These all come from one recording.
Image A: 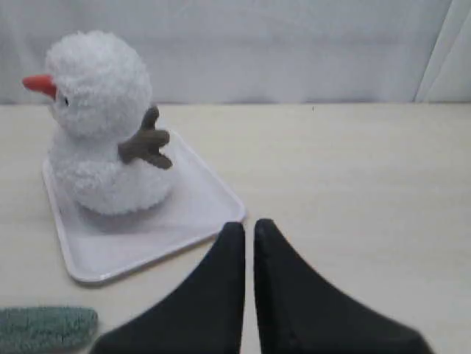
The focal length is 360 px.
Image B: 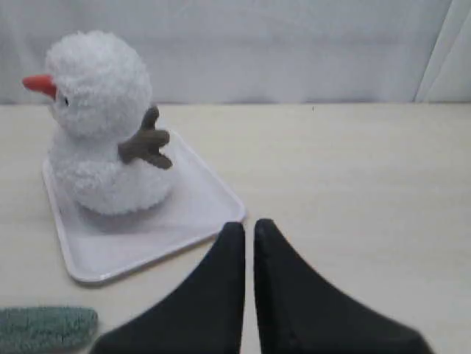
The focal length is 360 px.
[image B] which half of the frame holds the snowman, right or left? left
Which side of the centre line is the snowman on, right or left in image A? left
